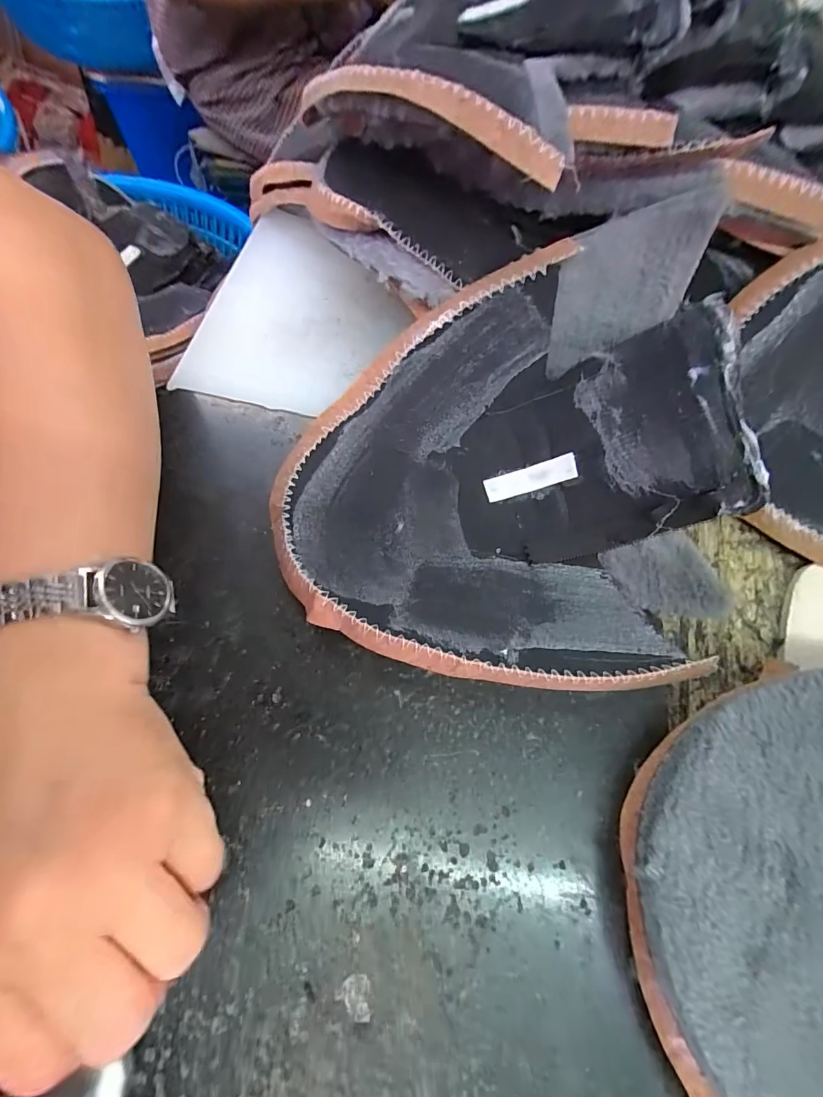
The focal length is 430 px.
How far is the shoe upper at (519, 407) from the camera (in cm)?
21.4
